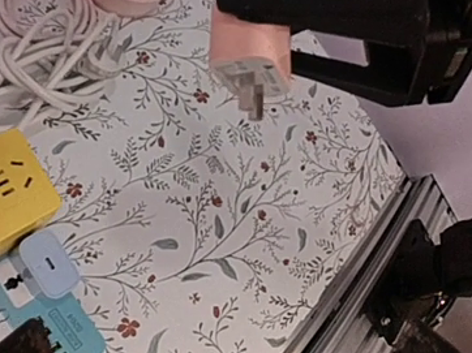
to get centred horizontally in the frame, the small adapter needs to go right.
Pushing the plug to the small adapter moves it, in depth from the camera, farther
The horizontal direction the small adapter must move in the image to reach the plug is right.
